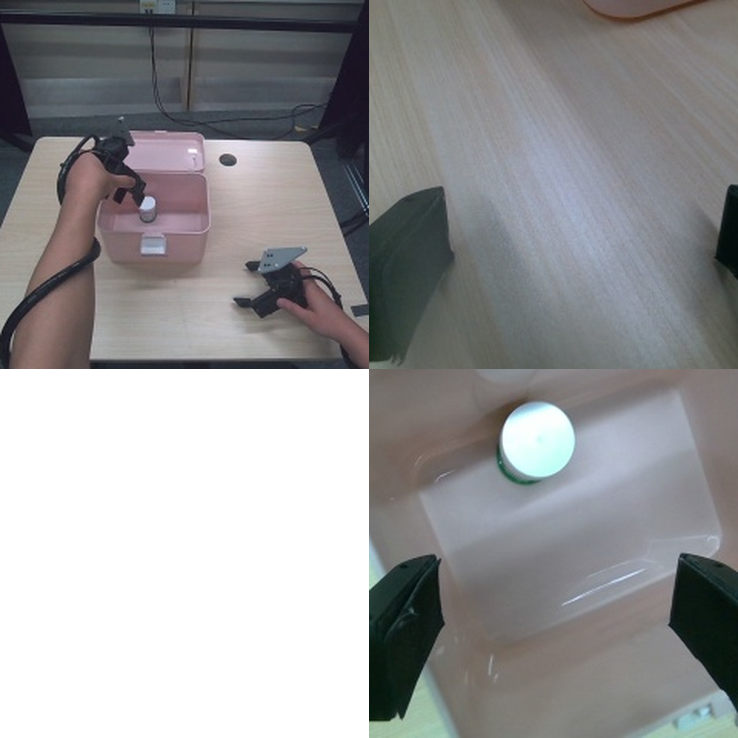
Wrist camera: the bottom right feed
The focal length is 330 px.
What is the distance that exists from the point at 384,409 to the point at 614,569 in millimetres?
184

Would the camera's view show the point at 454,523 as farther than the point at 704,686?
Yes

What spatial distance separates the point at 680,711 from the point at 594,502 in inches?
6.01

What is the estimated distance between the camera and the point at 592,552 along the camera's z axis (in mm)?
252

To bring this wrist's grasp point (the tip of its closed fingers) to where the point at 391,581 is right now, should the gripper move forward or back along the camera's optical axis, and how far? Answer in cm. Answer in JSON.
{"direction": "back", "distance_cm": 3.6}

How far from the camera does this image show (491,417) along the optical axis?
8.73 inches

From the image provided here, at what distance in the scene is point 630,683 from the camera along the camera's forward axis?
159 mm

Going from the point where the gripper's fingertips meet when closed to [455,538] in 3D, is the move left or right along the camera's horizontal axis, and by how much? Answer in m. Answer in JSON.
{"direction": "left", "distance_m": 0.068}

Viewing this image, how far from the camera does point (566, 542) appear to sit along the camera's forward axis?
0.25 metres

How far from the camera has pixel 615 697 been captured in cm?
15.3

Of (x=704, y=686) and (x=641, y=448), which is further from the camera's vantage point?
(x=641, y=448)

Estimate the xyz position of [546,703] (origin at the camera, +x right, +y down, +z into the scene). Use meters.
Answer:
(-0.004, 0.074, 0.165)

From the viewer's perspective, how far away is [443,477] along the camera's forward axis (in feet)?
0.73

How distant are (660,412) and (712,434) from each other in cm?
4.0

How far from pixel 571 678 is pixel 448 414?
16.0 cm

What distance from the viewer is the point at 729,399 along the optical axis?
0.746 ft

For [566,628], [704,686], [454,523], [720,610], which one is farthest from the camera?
[566,628]

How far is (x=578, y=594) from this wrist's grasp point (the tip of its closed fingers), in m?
0.14

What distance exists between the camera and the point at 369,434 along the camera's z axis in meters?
0.14

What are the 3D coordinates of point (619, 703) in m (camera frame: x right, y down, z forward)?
(0.028, 0.066, 0.149)

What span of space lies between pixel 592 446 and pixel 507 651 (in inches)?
6.33

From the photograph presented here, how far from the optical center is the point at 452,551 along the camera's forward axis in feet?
0.75

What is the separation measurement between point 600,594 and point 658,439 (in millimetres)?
124

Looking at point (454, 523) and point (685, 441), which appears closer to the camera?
point (454, 523)

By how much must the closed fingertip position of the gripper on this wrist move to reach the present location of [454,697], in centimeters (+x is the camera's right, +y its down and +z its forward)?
(-3.8, 4.9, 1.3)

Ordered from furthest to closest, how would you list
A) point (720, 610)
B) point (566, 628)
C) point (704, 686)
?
1. point (566, 628)
2. point (704, 686)
3. point (720, 610)

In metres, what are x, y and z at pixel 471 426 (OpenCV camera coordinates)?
(-0.055, -0.085, 0.220)
